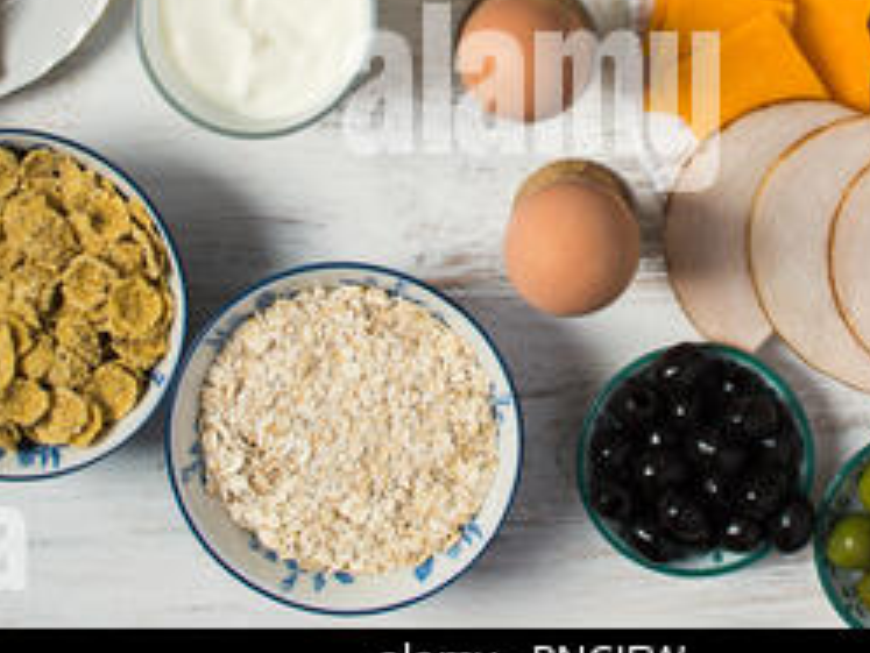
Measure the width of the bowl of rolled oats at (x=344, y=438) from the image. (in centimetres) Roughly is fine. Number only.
13
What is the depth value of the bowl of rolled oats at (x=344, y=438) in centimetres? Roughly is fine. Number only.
73
